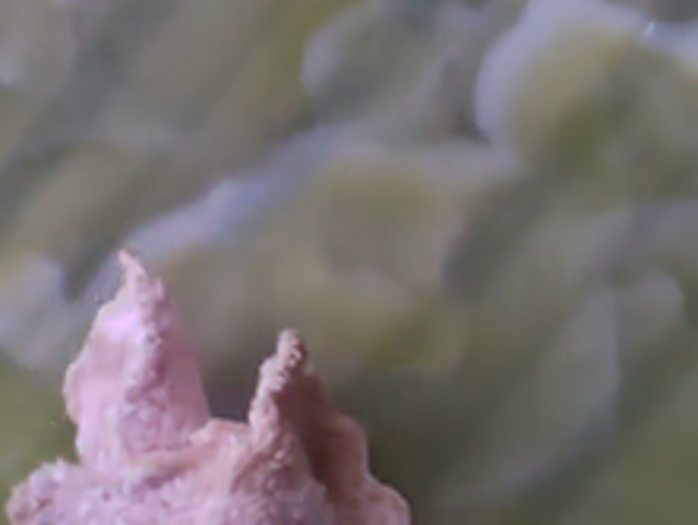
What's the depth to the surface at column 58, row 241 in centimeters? 27.6
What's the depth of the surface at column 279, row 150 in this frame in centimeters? 27.2
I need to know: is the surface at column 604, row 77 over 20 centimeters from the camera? Yes.
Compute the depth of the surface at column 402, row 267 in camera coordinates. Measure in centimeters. 27.3
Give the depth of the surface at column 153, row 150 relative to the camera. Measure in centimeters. 27.3
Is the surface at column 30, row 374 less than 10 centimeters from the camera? No.
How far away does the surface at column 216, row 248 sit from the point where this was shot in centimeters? 27.5
